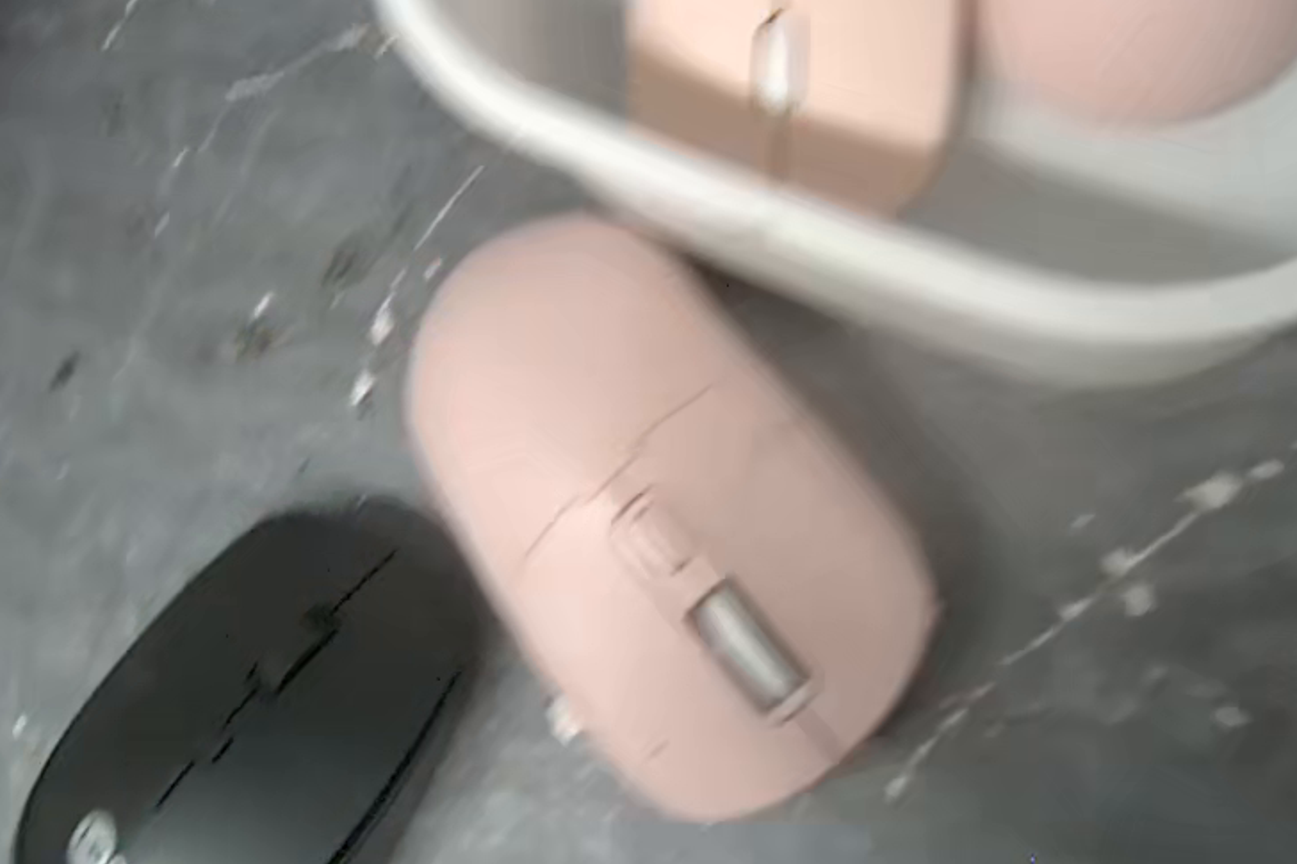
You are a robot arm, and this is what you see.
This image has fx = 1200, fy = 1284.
(1) what length is the pink mouse located at [690, 554]
A rough figure will do.
Solution: Around 10 cm, longest side.
(2) If you stretched a string from the pink mouse located at [690, 554] straight to the black mouse located at [227, 784], how long would it be? A rough figure will do.
Solution: roughly 9 cm
(3) Can I get the width of the pink mouse located at [690, 554]? A rough figure will do.
Solution: roughly 6 cm
